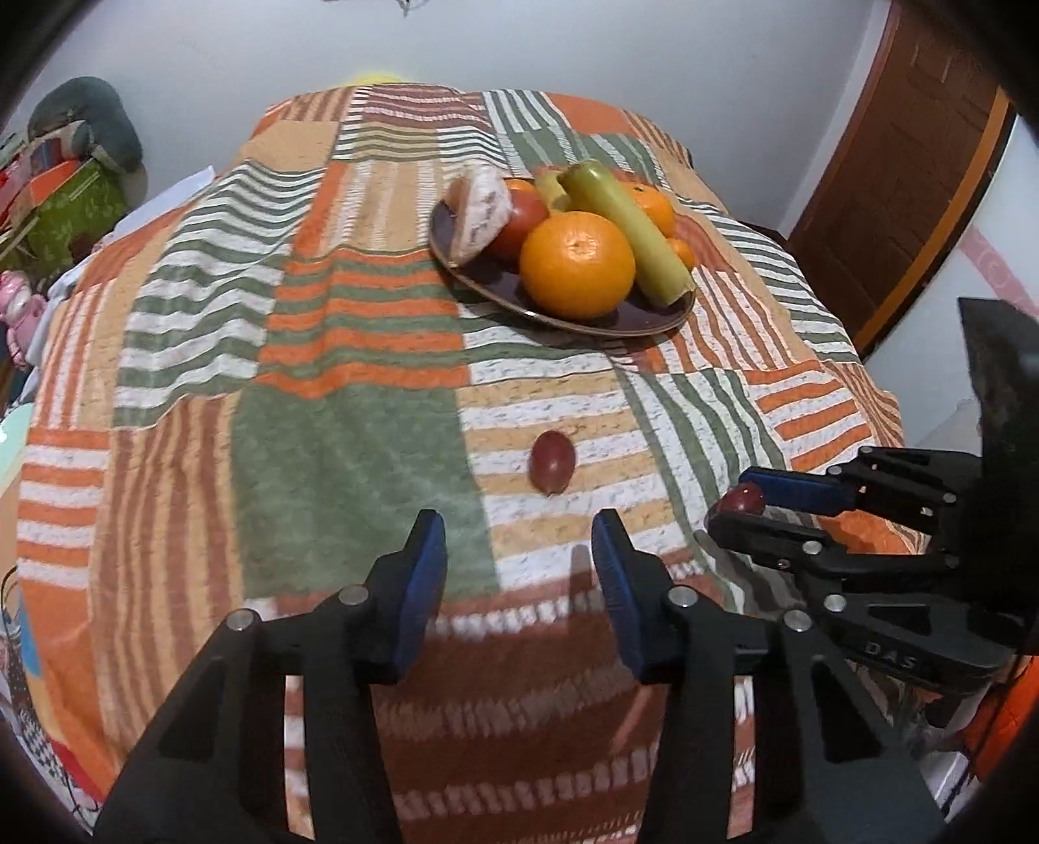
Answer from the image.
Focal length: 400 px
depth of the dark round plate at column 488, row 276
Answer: 22.8 cm
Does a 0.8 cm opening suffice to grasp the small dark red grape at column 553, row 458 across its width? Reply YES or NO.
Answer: NO
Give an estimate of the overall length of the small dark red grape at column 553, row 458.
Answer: 2.7 cm
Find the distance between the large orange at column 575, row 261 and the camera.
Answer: 19.0 cm
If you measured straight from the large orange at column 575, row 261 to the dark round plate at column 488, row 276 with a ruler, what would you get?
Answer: 6.1 cm
